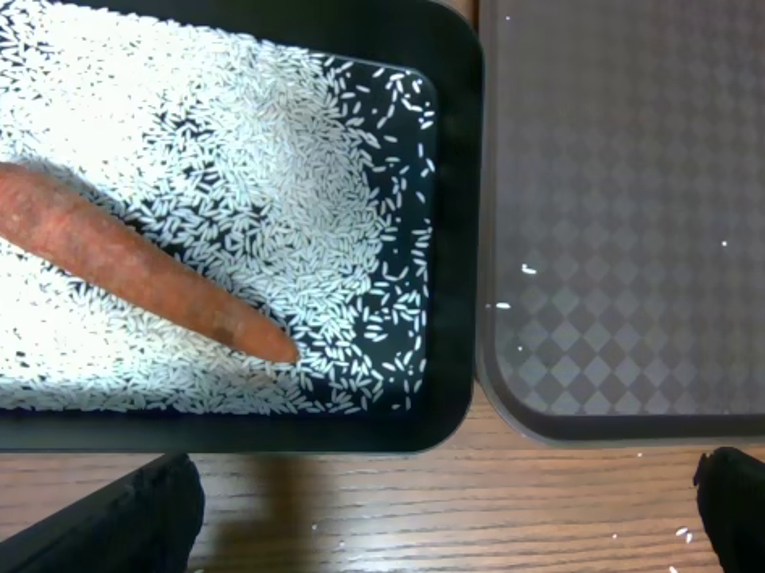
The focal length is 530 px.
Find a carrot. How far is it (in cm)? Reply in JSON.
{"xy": [23, 203], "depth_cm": 18.1}
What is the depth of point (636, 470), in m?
0.27
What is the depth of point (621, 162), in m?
0.28
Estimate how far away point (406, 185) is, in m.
0.25
